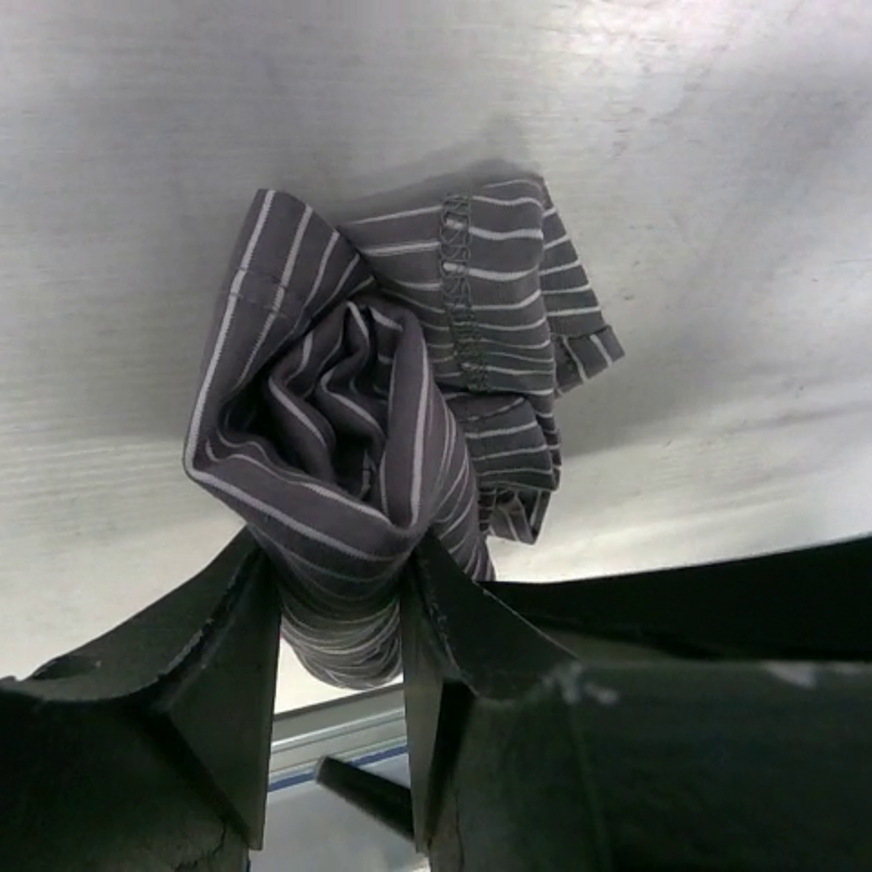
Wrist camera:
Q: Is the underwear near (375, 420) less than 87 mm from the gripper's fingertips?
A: yes
